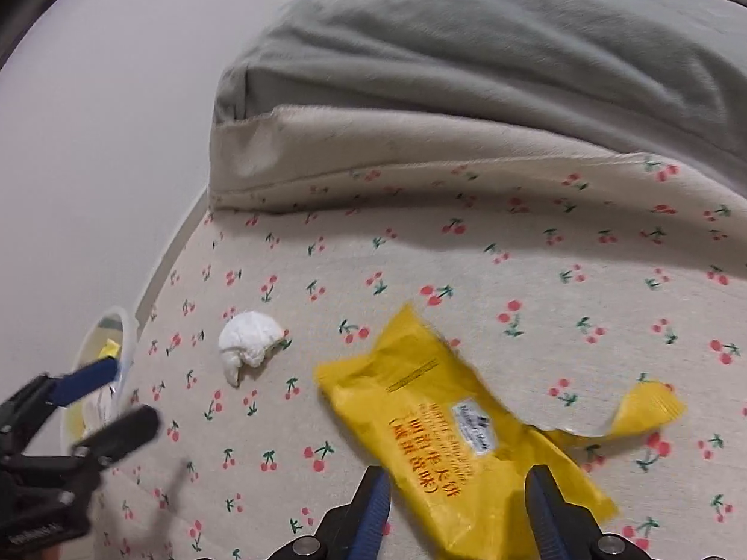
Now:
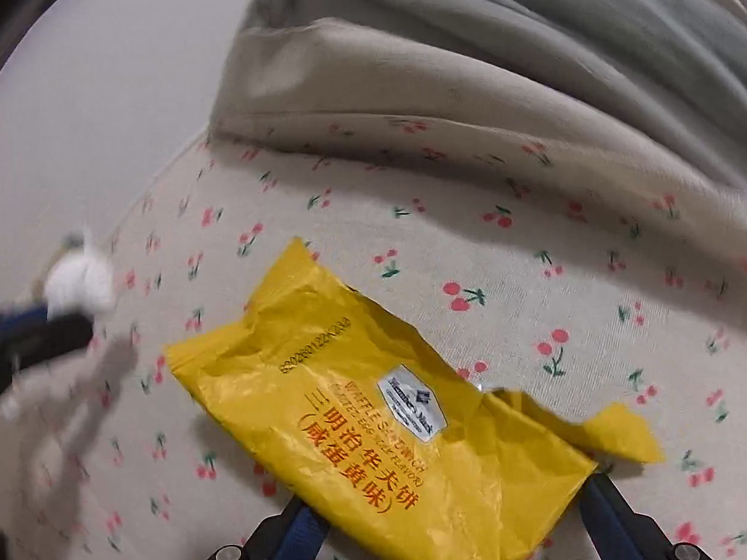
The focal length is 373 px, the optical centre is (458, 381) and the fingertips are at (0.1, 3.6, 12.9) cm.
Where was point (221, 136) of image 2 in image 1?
[222, 210]
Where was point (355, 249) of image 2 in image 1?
[351, 278]
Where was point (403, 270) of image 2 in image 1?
[389, 285]
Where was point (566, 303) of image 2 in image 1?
[516, 279]
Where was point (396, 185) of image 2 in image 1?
[371, 221]
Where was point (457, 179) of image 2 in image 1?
[417, 204]
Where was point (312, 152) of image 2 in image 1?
[300, 209]
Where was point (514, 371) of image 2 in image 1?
[482, 340]
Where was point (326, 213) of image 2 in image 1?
[323, 256]
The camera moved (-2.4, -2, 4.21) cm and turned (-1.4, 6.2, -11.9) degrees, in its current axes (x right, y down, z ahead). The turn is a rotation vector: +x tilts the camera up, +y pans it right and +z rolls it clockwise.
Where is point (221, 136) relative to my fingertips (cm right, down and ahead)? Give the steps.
Match in image 1: (222, 210)
Lens distortion: too large to triangulate
Depth by eye: about 17.2 cm
Right of the camera: about -16.0 cm
Down from the camera: about -16.5 cm
Offset = (right, down, depth) - fingertips = (-16.0, -16.5, 17.2) - (0.1, 3.6, 12.9) = (-16.1, -20.1, 4.3) cm
Between the fingers? no
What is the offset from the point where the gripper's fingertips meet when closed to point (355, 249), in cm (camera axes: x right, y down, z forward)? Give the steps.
Match in image 1: (351, 278)
Lens distortion: small
Corrected for the turn = (351, 278) rotated by (1.4, -6.2, 11.9) degrees = (331, 239)
Disparity in x = 331 - 355 = -24 px
Pixels from centre = 331 - 458 = -127 px
Depth = (focal length * move right - pixels from centre * move ahead) / disparity = (373 * (-2.4) - (-127) * 4.21) / (-24) = (-895.2 - (-534.67)) / (-24) = -360.53 / (-24) = 15.0 cm
Right of the camera: about -4.5 cm
Down from the camera: about -5.7 cm
Offset = (right, down, depth) - fingertips = (-4.5, -5.7, 15.0) - (0.1, 3.6, 12.9) = (-4.6, -9.3, 2.1) cm
Between the fingers? no
